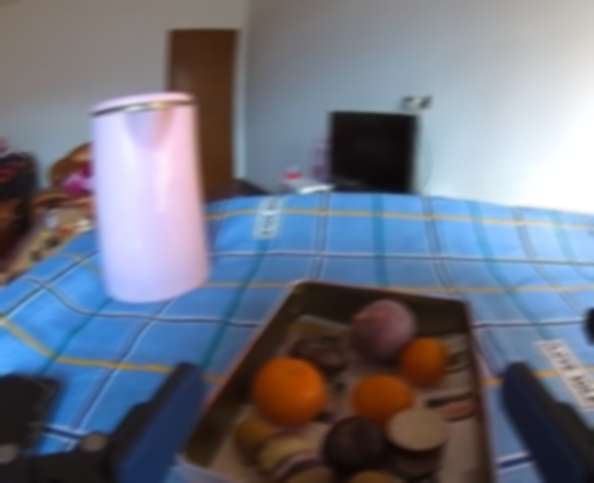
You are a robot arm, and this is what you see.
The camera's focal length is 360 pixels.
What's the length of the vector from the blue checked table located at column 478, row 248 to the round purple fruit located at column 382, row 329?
Around 11.5 inches
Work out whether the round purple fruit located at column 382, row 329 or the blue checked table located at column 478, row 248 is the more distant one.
The blue checked table
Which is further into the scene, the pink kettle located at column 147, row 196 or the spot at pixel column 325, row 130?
The spot at pixel column 325, row 130
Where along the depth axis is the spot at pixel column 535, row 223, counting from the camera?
Around 18.7 inches
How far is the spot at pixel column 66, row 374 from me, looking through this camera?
Around 9.5 inches
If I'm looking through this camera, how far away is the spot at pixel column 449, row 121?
Around 62.3 inches
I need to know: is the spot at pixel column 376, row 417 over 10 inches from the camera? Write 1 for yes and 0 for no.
0
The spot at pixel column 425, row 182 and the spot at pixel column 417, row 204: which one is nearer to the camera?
The spot at pixel column 417, row 204
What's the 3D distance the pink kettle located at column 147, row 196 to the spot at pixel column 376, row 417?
Around 11.3 inches
